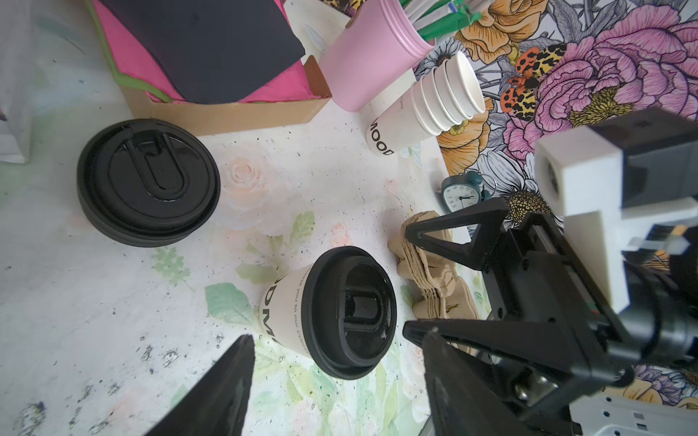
the black lid located at <149, 179> fingertip range (cm): 16
measured fingertip distance to the white paper cup located at <398, 129> (cm): 36
